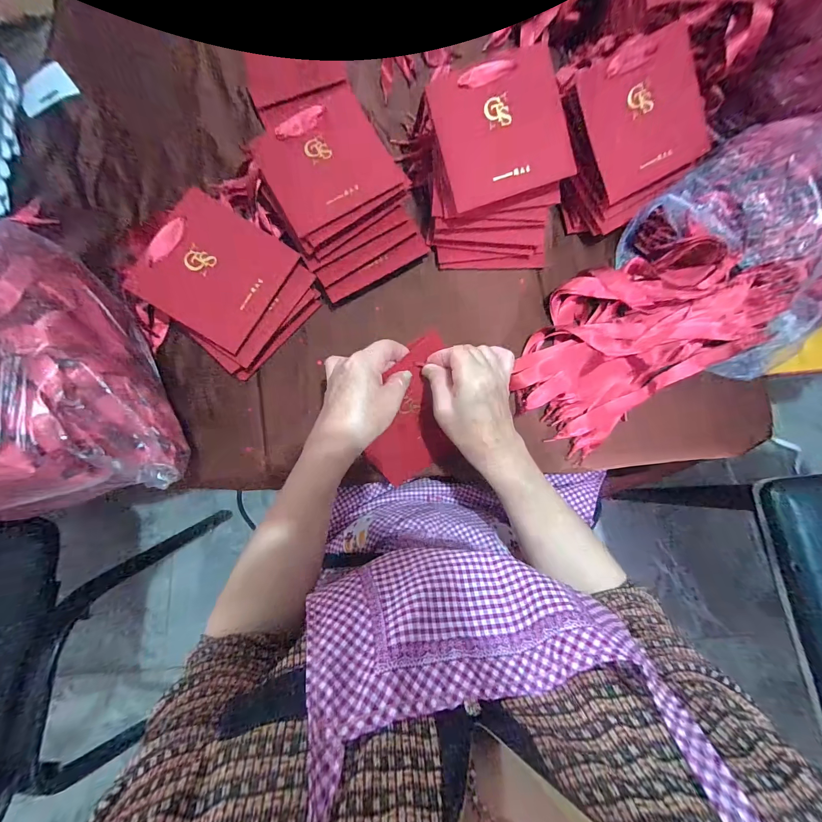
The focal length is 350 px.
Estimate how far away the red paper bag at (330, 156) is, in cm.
42.5
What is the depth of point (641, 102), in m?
0.414
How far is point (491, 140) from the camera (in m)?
0.397
